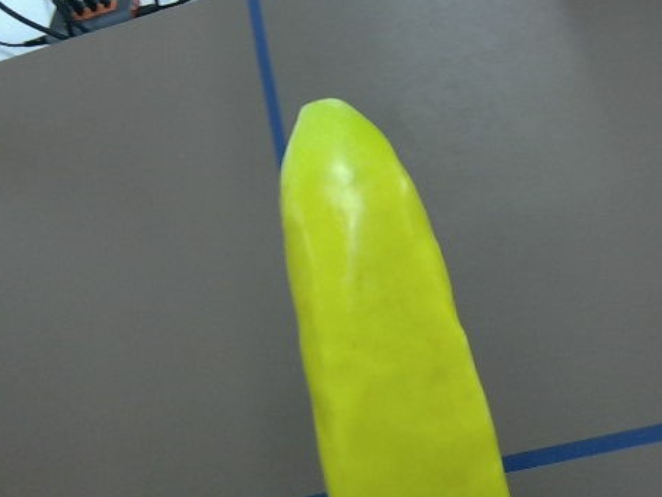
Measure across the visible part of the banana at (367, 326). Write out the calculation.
Physical span ~ 3.4 cm
Endpoints: (299, 342), (453, 306)
Span in pixels = sqrt((453 - 299)**2 + (342 - 306)**2) = 158 px
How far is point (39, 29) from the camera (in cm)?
70.6
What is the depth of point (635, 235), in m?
0.440
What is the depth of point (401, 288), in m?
0.138
